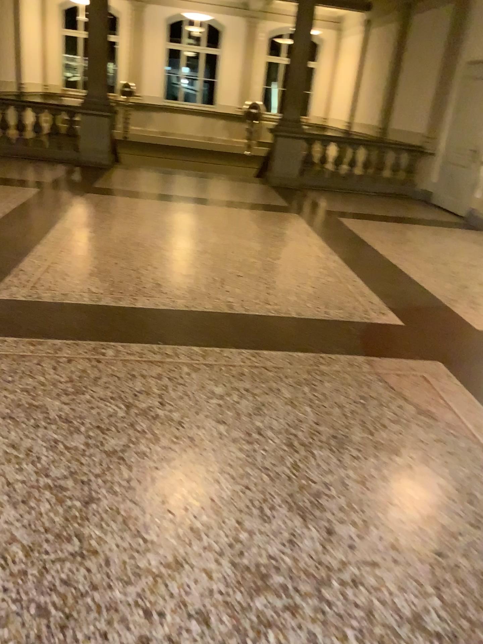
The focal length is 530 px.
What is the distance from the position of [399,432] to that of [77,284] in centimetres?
244

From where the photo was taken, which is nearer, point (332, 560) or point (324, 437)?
point (332, 560)

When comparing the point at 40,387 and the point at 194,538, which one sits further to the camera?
the point at 40,387

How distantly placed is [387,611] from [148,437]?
108 cm

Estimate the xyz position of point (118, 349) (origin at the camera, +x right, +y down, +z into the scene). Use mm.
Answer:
(-665, 189, 2906)

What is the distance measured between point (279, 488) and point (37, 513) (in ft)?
2.76

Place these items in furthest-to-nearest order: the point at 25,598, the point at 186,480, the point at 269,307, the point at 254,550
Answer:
the point at 269,307, the point at 186,480, the point at 254,550, the point at 25,598

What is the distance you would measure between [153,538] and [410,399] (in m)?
1.57

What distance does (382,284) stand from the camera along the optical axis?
4.57 meters

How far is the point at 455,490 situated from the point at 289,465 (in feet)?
2.16

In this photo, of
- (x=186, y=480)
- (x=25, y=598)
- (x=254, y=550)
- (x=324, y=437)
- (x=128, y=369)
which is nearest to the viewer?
(x=25, y=598)

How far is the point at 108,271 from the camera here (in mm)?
4051

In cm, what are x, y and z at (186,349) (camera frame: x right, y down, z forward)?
(-31, 20, 301)

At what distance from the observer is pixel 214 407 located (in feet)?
8.05

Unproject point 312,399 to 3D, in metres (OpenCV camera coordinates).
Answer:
(0.35, 0.42, 2.63)

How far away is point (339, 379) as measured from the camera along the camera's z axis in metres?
2.86

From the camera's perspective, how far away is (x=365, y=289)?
4387mm

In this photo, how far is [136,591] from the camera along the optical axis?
152cm

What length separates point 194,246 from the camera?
192 inches

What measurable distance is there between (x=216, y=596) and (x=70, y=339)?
5.97 feet

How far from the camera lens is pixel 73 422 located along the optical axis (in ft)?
7.31

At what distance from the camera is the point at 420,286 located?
4559 mm

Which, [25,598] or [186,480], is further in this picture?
[186,480]
